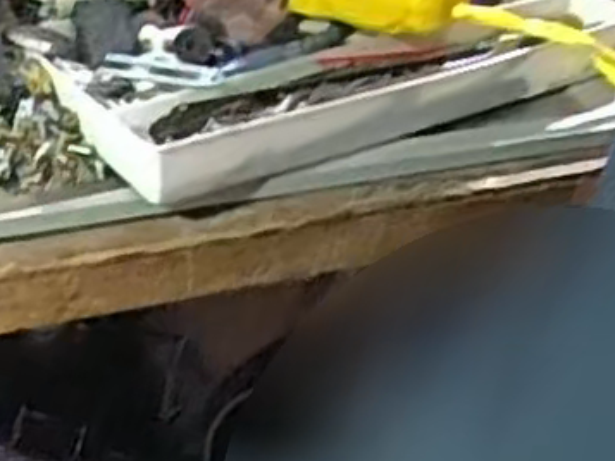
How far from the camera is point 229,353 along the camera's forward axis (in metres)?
0.834

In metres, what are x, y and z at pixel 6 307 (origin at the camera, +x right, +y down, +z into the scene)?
(-0.124, 0.031, 0.470)

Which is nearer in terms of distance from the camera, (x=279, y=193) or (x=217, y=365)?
(x=279, y=193)

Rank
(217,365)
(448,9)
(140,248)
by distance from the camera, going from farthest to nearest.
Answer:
1. (217,365)
2. (448,9)
3. (140,248)

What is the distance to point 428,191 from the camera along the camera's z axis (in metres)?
0.518

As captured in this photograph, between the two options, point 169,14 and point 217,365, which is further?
point 217,365

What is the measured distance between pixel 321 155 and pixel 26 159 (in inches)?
5.07

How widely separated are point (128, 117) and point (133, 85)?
0.026 metres

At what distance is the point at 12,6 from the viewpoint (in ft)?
1.854

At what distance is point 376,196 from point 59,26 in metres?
0.178

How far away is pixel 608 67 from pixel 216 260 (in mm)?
211

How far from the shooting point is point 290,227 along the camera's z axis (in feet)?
1.628

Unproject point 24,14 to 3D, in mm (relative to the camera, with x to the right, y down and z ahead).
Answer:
(-137, -105, 564)

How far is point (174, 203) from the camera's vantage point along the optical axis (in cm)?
48.7

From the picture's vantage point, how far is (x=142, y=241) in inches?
18.86

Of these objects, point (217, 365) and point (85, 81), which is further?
point (217, 365)

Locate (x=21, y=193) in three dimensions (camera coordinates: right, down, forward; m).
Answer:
(-0.121, -0.016, 0.486)

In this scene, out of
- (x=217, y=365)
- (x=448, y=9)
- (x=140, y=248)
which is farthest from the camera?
(x=217, y=365)

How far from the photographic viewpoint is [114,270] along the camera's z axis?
0.478m

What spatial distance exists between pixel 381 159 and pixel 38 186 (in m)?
0.150

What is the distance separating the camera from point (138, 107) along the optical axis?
0.506m

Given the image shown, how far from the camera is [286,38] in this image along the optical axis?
21.80 inches

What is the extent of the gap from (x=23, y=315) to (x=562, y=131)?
261 millimetres
